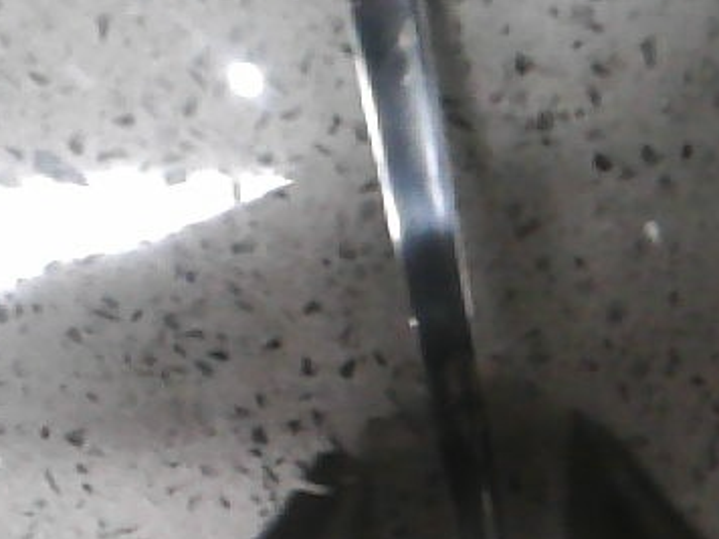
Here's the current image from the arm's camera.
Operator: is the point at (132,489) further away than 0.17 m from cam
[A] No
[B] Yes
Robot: [A]
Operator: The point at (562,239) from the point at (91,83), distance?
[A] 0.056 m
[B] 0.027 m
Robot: [A]
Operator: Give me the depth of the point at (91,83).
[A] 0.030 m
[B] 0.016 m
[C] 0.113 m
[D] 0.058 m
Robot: [C]
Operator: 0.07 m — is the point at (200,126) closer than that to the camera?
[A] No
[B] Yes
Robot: [A]
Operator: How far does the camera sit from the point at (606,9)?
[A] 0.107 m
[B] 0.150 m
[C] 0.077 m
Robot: [A]
